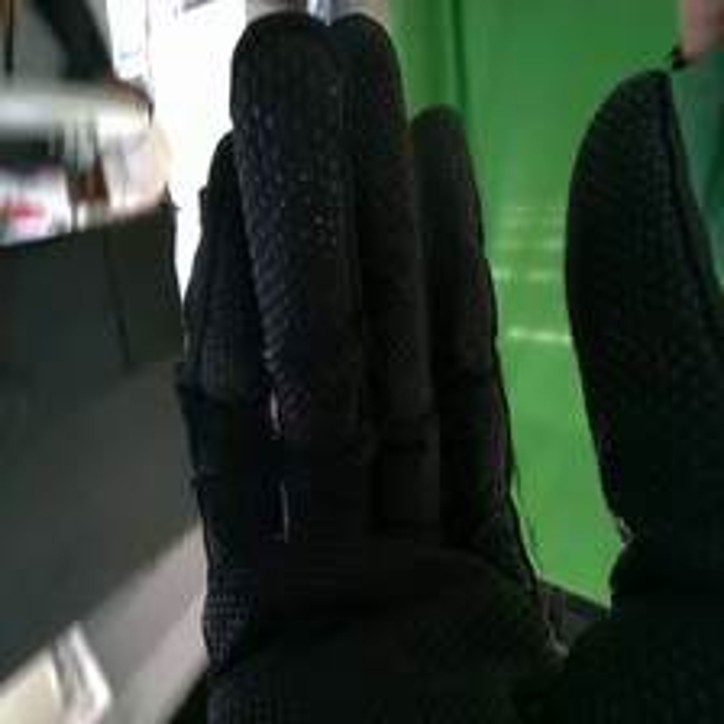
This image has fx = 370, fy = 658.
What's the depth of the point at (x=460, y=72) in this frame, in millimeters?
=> 1243 millimeters
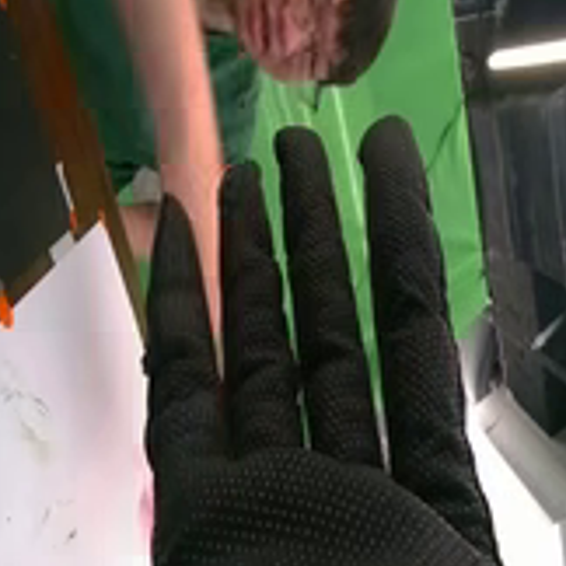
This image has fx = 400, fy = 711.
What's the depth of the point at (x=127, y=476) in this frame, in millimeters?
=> 338 millimeters
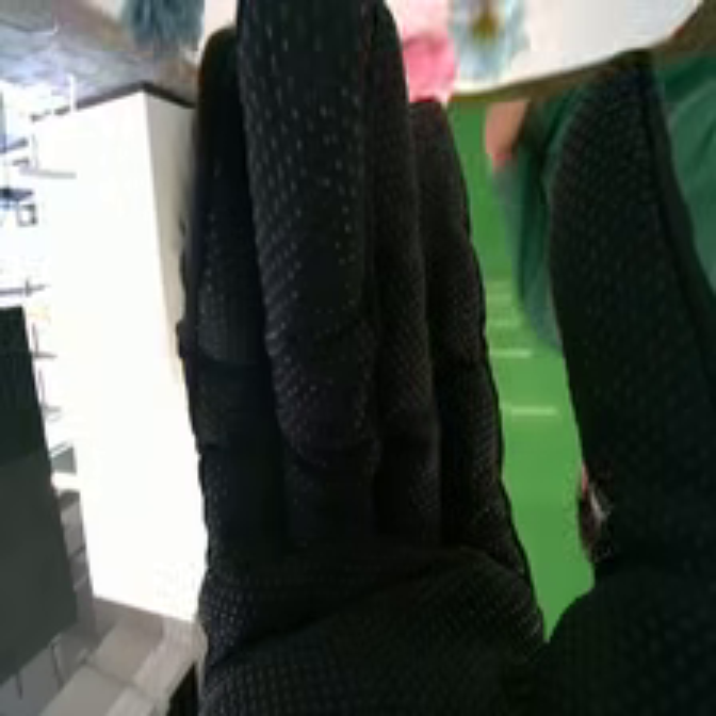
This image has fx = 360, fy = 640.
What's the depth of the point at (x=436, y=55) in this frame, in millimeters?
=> 223 millimeters
